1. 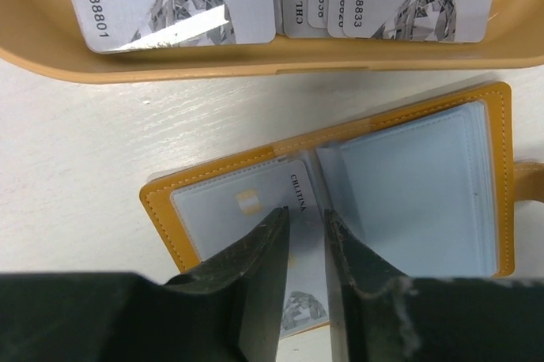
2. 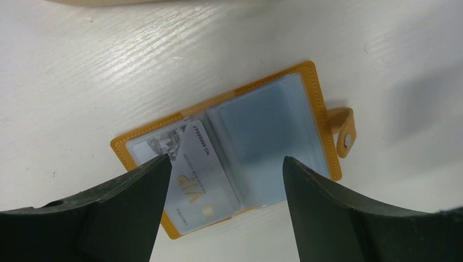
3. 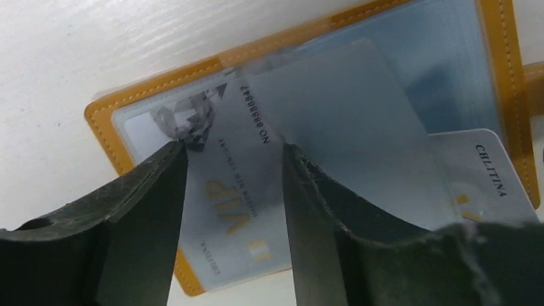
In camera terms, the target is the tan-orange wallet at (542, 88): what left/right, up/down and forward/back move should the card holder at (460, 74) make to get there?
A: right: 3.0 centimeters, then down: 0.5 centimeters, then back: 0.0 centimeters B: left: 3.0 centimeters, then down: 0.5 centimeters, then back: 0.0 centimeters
A: right: 3.0 centimeters, then down: 0.5 centimeters, then back: 0.0 centimeters
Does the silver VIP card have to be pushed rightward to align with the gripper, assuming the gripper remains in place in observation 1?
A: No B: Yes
B: Yes
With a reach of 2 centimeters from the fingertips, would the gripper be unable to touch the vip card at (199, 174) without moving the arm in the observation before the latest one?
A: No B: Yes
B: Yes
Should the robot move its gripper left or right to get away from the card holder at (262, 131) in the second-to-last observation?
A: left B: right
A: left
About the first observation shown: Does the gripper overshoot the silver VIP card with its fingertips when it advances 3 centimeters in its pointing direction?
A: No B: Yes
B: Yes
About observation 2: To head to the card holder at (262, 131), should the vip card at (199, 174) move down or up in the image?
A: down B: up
B: up
